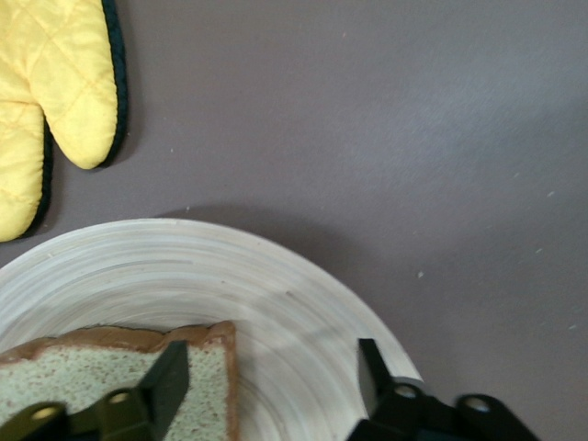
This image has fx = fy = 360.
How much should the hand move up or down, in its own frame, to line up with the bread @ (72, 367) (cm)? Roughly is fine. 2 cm down
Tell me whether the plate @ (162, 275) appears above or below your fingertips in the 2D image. Above
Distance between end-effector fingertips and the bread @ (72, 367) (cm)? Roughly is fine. Approximately 11 cm
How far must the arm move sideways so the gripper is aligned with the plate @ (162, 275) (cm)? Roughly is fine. 6 cm to the left
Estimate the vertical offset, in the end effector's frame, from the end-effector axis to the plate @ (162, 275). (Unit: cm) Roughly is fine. 3 cm up
